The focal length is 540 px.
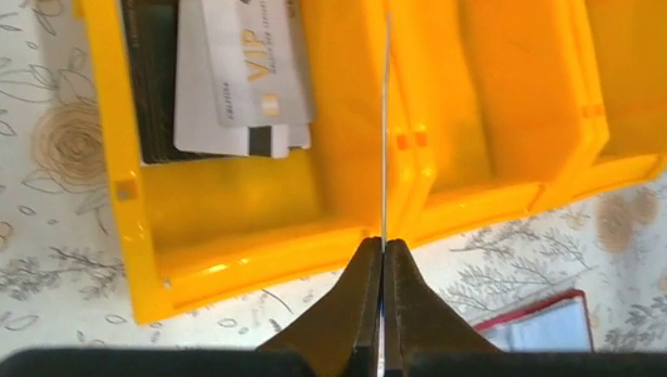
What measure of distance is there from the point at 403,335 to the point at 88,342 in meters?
0.219

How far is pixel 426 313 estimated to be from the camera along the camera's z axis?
0.089 meters

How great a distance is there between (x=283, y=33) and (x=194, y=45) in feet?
0.155

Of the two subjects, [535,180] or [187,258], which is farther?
[535,180]

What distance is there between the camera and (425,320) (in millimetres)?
86

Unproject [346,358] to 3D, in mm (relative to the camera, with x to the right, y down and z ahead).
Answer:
(2, 22, 70)

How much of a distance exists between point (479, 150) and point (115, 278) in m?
0.223

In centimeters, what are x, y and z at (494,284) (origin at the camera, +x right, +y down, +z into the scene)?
(10.7, 6.4, 35.0)

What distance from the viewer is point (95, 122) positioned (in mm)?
262

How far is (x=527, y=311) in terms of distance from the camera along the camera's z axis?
1.180 ft

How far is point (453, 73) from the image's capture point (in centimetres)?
34.1

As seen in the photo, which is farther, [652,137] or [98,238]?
[652,137]

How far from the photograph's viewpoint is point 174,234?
0.272m

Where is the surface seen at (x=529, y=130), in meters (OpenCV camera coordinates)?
(0.119, -0.035, 0.315)

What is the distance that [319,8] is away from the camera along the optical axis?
27.1 centimetres

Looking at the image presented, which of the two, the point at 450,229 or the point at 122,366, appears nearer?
the point at 122,366

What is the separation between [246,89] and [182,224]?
0.074 m

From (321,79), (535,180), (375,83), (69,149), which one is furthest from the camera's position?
(535,180)

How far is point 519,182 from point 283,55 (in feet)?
0.515

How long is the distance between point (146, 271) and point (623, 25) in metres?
0.352

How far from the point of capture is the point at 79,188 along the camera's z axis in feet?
0.848

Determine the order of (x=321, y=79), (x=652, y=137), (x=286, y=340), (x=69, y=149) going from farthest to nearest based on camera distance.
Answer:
(x=652, y=137)
(x=321, y=79)
(x=69, y=149)
(x=286, y=340)

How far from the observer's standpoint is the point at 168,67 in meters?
0.263
